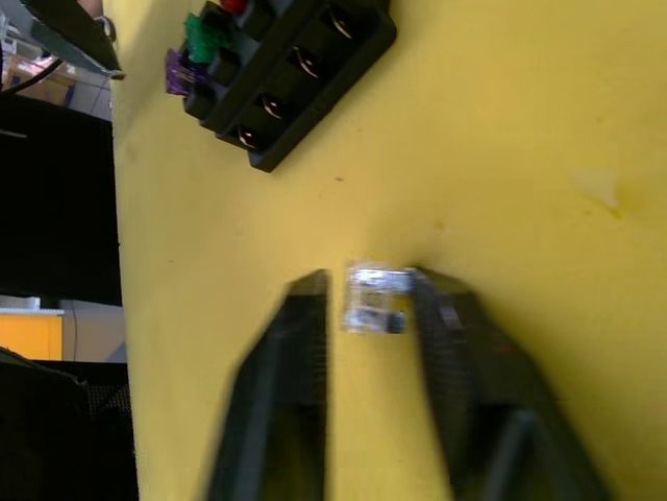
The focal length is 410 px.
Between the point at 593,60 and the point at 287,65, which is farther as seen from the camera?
the point at 287,65

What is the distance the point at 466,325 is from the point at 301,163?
0.280ft

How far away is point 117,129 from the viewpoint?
30.7 cm

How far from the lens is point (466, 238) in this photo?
0.091 metres

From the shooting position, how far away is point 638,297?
0.222 feet

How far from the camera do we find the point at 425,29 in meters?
0.107

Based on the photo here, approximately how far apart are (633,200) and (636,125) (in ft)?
0.043

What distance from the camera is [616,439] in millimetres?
68

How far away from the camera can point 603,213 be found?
2.86 inches

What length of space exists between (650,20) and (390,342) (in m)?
0.081

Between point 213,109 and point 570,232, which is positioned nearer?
point 570,232

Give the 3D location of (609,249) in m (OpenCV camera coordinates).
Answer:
(0.048, 0.000, 0.071)

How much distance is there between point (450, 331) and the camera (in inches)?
2.86

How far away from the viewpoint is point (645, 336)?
0.218ft

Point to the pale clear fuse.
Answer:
[375,291]

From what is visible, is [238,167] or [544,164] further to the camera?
[238,167]

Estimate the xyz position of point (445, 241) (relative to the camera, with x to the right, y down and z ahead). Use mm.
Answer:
(26, -1, 95)

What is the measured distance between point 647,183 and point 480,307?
0.035 meters
